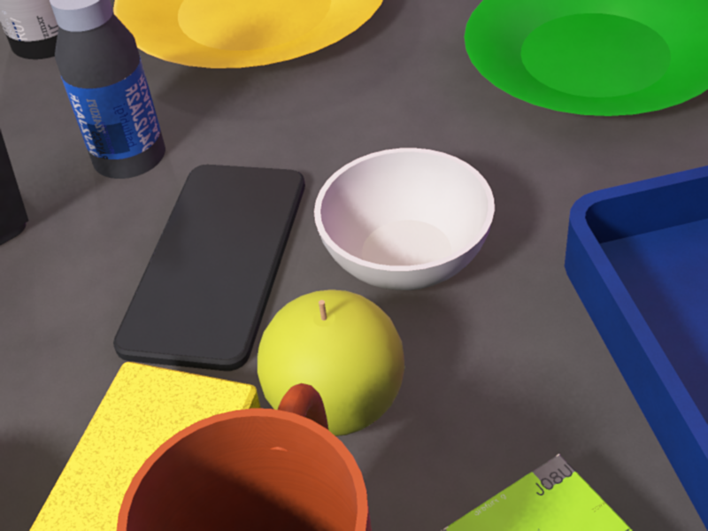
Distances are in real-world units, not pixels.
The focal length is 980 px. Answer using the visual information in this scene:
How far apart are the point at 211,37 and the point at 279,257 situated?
0.735 feet

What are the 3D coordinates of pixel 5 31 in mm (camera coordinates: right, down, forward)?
(-238, -160, 671)

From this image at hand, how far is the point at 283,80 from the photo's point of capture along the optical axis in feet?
2.084

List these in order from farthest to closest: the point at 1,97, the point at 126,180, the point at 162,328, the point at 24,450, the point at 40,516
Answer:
the point at 1,97 → the point at 126,180 → the point at 162,328 → the point at 24,450 → the point at 40,516

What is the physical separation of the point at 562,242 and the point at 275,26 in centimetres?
27.4

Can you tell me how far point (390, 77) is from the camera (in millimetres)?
628

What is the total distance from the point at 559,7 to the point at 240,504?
0.436 metres

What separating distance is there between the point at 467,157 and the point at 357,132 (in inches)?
2.79

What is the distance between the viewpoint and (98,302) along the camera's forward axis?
0.512 metres

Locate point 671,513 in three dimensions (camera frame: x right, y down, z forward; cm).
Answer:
(13.0, 10.2, 40.3)

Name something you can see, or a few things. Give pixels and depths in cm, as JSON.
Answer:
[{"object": "phone", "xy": [212, 269], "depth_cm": 51.0}, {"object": "bottle", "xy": [107, 88], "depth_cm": 53.5}, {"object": "mug", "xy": [250, 474], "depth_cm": 34.2}, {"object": "plate", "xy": [592, 52], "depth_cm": 62.2}]

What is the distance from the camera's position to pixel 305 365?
1.324ft

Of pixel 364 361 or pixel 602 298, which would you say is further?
pixel 602 298

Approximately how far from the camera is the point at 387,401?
1.375 ft

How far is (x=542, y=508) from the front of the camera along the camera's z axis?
0.380m

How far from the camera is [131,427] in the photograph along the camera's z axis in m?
0.416

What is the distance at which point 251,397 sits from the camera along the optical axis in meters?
0.423

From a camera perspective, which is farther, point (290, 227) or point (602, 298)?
point (290, 227)
